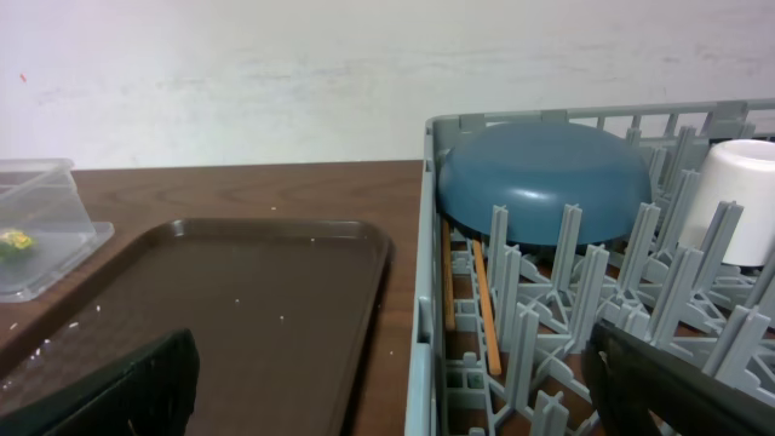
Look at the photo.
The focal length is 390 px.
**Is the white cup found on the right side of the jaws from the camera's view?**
yes

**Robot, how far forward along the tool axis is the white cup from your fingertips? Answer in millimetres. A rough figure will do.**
212 mm

